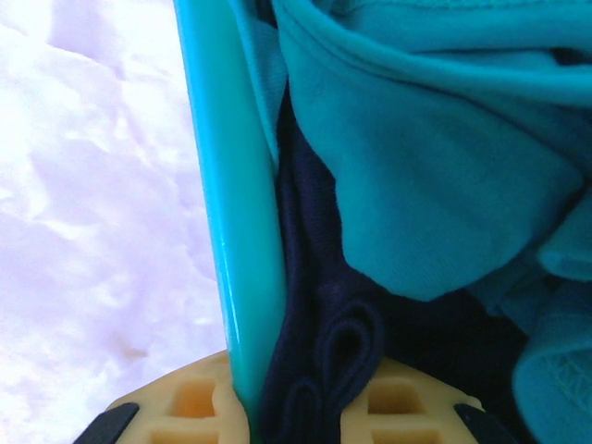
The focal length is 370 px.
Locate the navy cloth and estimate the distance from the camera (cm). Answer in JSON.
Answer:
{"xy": [319, 306], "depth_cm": 7.6}

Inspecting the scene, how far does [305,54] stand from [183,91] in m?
0.124

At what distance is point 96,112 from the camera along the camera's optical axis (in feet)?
0.536

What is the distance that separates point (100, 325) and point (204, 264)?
5.2 centimetres

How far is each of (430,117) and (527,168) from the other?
2.1 centimetres

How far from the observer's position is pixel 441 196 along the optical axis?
0.068m

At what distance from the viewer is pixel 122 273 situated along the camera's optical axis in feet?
0.536

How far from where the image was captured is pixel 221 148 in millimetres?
67

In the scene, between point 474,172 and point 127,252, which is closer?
point 474,172

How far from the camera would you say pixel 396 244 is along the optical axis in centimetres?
6.7

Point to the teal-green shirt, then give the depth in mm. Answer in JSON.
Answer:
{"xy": [435, 166], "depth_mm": 68}

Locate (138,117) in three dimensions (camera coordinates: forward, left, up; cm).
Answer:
(16.9, 7.4, 5.1)

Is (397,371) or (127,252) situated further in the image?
(127,252)

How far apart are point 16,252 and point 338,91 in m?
0.152

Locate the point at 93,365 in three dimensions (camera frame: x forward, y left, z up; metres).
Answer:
(0.157, 0.088, -0.061)

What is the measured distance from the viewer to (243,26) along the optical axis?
0.069 m

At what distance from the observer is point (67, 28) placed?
16.1 centimetres

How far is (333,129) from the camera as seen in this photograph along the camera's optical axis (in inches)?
2.82

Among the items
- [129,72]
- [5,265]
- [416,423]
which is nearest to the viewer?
[416,423]
